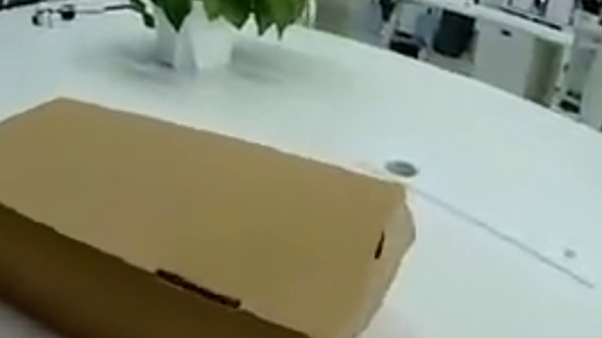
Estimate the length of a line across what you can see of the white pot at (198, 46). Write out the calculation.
True size ~ 14.1 cm
Edges: (156, 39), (236, 35)
Size in pixels = sqrt((236 - 156)**2 + (39 - 35)**2) = 80 px
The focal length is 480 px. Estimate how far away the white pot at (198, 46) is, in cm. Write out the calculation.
Distance from the camera = focal length * true size / size in pixels = 480 * 14.1 / 80 = 84.6 cm
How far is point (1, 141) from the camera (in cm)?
31.1
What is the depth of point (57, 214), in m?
0.238
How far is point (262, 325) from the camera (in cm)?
18.7
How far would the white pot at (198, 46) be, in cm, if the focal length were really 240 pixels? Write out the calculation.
Distance from the camera = focal length * true size / size in pixels = 240 * 14.1 / 80 = 42.3 cm
